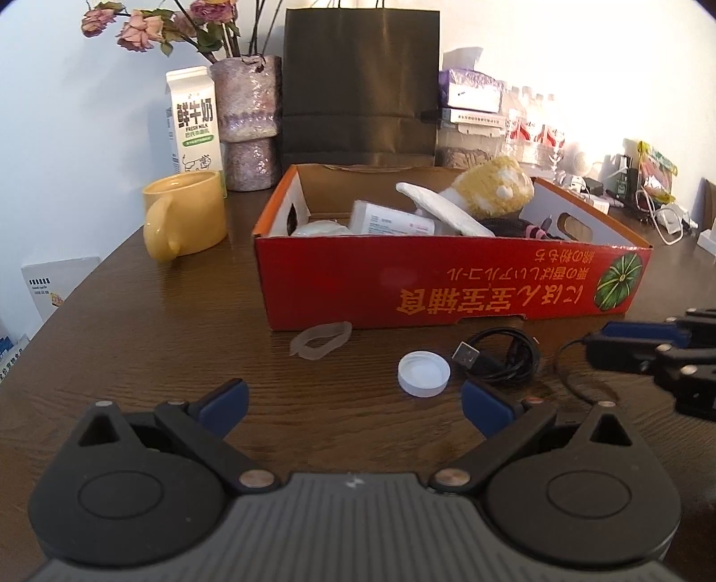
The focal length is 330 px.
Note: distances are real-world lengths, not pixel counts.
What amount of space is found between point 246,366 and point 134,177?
67.6 cm

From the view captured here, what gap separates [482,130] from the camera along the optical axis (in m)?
0.474

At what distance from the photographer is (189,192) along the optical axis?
0.301 m

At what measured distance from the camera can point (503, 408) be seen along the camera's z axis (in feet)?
0.327

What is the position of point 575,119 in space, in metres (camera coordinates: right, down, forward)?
(0.513, -0.418, 0.569)

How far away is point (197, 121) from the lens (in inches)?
16.57

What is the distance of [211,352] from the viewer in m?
0.209

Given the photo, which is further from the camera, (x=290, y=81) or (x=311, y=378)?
(x=290, y=81)

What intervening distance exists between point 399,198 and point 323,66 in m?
0.271

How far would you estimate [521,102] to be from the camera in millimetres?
545

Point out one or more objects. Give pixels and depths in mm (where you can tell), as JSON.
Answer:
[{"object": "yellow mug", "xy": [188, 215], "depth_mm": 309}, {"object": "clear plastic ring", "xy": [320, 340]}, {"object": "flower vase", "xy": [251, 125], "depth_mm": 471}, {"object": "red cardboard box", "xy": [447, 286], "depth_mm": 211}, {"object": "black paper bag", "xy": [360, 85], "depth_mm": 460}, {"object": "dark wooden table", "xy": [156, 340], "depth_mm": 217}]

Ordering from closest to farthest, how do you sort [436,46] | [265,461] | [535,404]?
[535,404]
[265,461]
[436,46]

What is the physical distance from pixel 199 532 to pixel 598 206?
729 millimetres

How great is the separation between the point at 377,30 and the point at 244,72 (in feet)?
0.734

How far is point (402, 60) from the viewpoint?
1.424 feet

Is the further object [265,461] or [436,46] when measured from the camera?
[436,46]

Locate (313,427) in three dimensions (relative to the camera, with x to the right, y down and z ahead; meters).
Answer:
(-0.022, 0.067, 0.163)

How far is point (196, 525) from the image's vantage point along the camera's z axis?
0.137 feet
